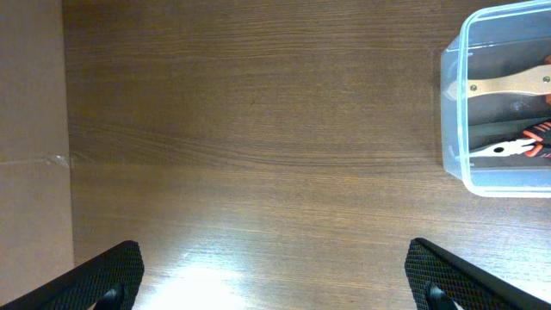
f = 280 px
How far forward must the end effector still travel before its fingertips draw even with the orange strip at [529, 133]?
A) 27.0in
B) 16.2in
C) 9.7in
D) 5.8in
C)
What's the forward offset of the container at [500, 46] from the fingertips along the tool axis?
A) 18.2in
B) 12.0in
B)
What left/right and up/down correction puts the container at [500, 46] dead ahead of the jaws?
A) right 11.1in; up 1.7in
B) left 11.1in; down 1.7in
C) left 11.1in; up 1.7in
D) right 11.1in; down 1.7in
A)
distance left right from fingers to the orange strip at [529, 133]?
A) left 12.1in
B) right 12.1in
B)
